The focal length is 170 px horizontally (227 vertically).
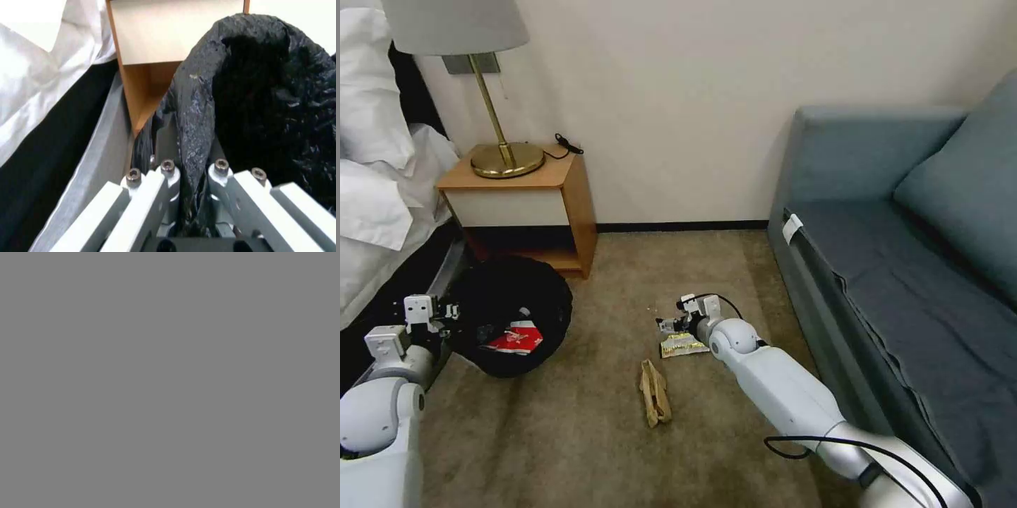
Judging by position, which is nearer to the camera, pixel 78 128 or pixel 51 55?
pixel 51 55

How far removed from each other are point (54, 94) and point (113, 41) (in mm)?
242

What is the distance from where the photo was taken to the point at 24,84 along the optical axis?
0.261m

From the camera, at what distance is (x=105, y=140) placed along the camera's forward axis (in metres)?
0.496

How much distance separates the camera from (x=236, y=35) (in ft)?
0.491

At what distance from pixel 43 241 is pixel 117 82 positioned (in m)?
0.468

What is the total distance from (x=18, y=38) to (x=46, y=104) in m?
0.095

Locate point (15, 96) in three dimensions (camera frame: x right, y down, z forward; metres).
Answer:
(-0.224, -0.033, 0.251)

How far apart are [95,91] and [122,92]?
12.4 cm

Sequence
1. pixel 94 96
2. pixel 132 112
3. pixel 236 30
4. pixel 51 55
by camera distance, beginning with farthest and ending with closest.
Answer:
pixel 132 112, pixel 94 96, pixel 51 55, pixel 236 30

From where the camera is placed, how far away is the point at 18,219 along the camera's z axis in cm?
29.5

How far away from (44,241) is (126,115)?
42.8cm

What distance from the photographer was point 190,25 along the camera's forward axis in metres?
0.460

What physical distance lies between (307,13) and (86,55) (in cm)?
55.5

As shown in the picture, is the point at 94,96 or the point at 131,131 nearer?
the point at 94,96

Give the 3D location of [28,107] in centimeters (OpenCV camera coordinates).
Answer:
(-22.7, -2.2, 27.8)

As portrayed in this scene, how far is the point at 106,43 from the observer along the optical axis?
55.0 centimetres

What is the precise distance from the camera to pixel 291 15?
443 mm

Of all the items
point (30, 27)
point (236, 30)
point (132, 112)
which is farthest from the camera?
point (132, 112)

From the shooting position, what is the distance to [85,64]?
14.70 inches

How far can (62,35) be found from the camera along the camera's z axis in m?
0.326

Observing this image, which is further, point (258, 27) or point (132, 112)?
point (132, 112)

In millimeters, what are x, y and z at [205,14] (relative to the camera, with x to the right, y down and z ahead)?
(100, -217, 443)
